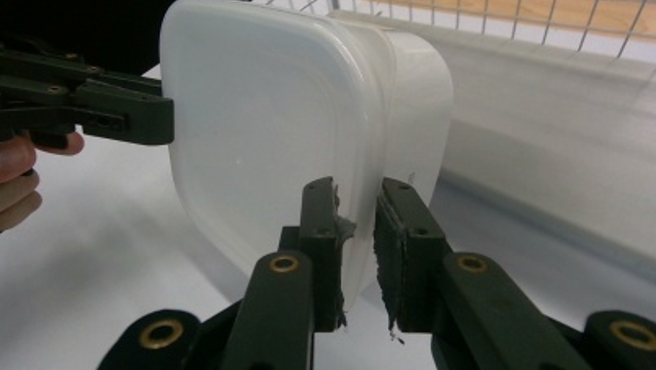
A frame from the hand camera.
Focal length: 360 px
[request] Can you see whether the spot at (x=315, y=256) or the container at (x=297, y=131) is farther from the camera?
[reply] the container at (x=297, y=131)
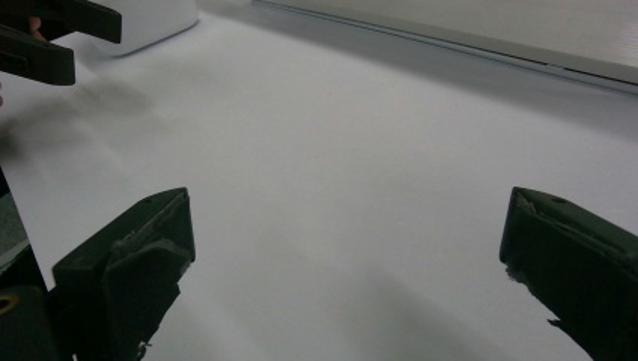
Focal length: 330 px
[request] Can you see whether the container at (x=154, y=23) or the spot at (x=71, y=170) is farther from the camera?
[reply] the container at (x=154, y=23)
